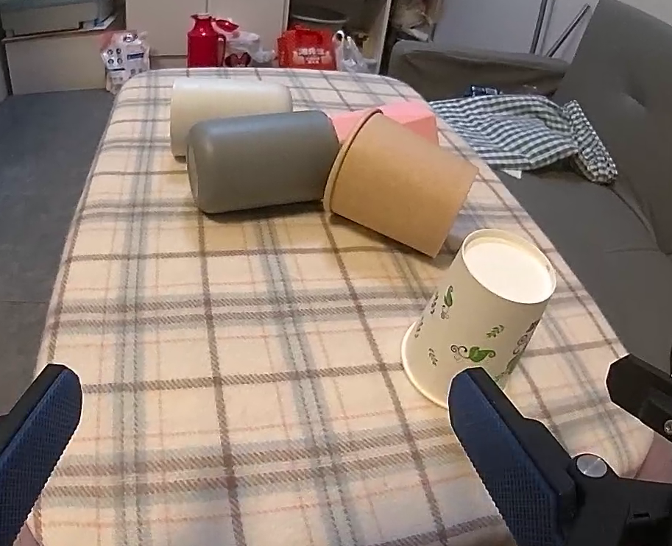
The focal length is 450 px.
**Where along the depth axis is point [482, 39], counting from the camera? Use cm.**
169.5 centimeters.

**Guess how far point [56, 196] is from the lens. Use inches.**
42.6 inches, roughly.

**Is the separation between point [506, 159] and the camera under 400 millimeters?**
No.

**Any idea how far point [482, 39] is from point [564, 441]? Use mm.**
Roughly 1889 millimeters.

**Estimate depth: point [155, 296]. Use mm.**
260 millimeters from the camera.

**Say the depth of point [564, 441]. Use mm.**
Close to 234 millimeters.

